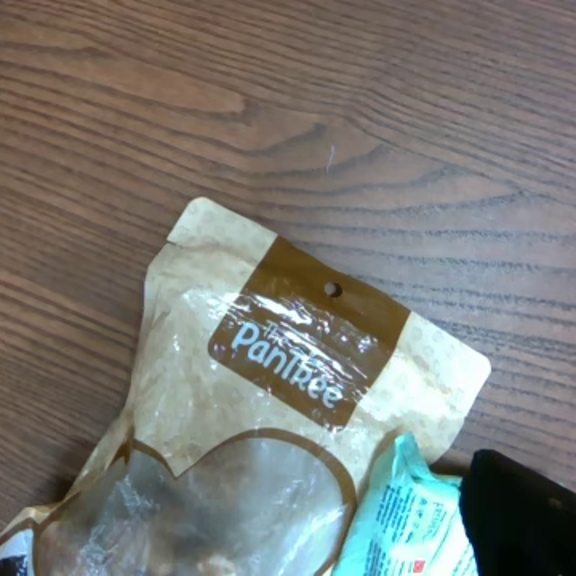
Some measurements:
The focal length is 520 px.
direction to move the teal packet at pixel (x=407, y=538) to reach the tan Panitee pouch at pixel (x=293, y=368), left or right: left
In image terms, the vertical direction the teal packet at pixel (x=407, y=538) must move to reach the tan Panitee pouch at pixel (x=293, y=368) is up.
